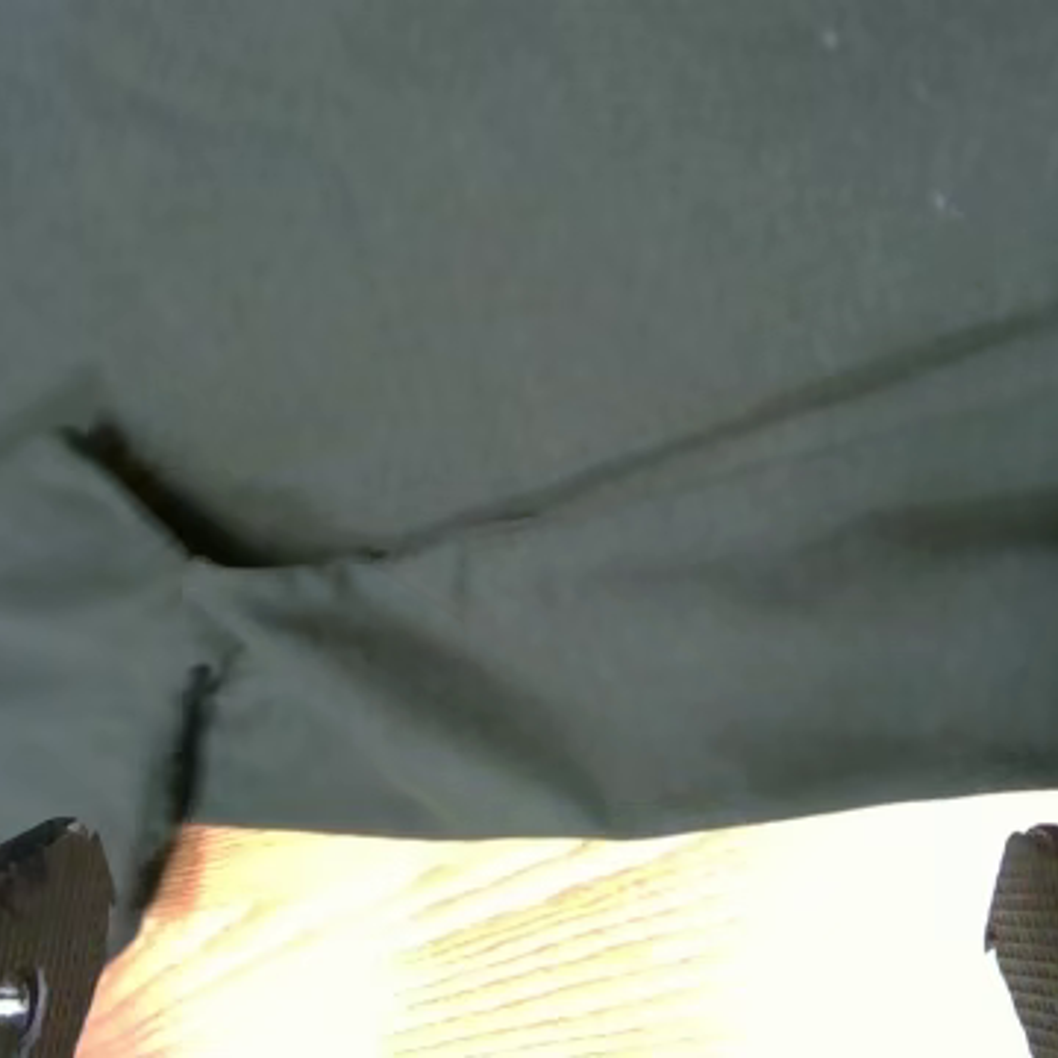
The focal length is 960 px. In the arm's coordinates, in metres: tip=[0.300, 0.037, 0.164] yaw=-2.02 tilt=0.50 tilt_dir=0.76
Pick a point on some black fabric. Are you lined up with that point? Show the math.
Black fabric: at (789, 398)
Where the gripper would land: (860, 508)
Offset right in the picture ≈ -0.021 m
Offset up in the picture ≈ 0.027 m
Picture right, in the arm's axes = (cos(yaw), sin(yaw)) = (cos(-2.02), sin(-2.02)) = (-0.434, -0.901)
Picture up, in the arm's axes = (-sin(yaw), cos(yaw)) = (0.901, -0.434)
Move = offset right * picture right + offset up * picture up = -0.021 * (-0.434, -0.901) + 0.027 * (0.901, -0.434) = (0.033, 0.007) m
New position = tip + move = (0.300, 0.037) + (0.033, 0.007) = (0.333, 0.044) m
Distance to move = sqrt(0.033^2 + 0.007^2) = 0.034 m
Lined up (within 0.02 m)? 0.034 >= 0.02, so no
